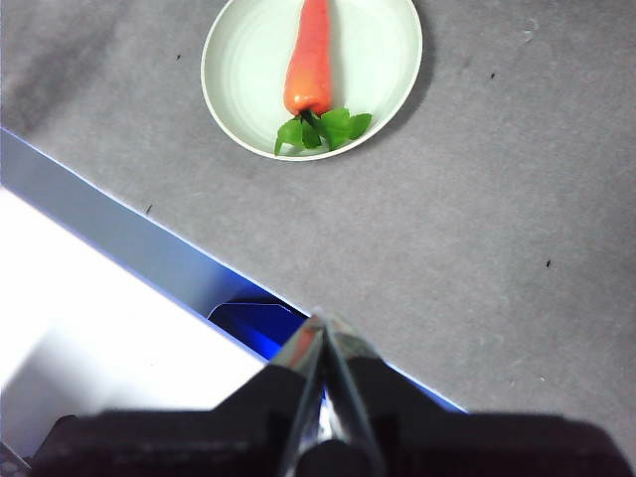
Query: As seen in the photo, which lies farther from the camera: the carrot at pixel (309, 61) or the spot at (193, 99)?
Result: the spot at (193, 99)
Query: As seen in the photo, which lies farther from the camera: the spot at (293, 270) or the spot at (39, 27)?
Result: the spot at (39, 27)
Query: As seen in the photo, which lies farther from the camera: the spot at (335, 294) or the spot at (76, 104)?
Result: the spot at (76, 104)
